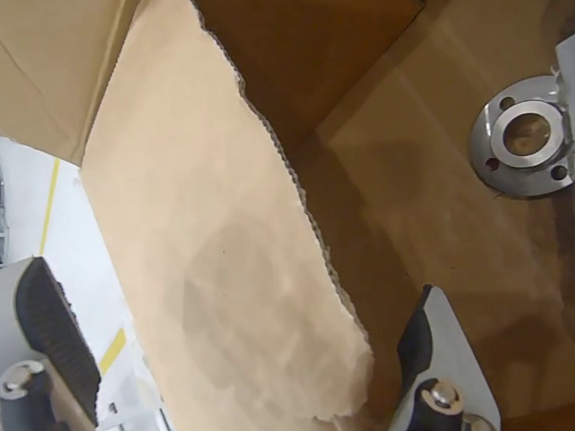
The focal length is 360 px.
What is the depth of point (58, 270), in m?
2.882
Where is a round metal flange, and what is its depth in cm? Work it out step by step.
Position in the image: (519, 143)
Edges: (506, 88), (530, 197)
Span in pixels = sqrt((530 - 506)^2 + (197 - 88)^2) = 112 px
Actual span: about 5.7 cm
Depth = focal length * actual span / span in pixels = 360 * 5.7 / 112 = 18.3 cm
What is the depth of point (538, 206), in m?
0.182
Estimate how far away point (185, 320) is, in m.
0.136
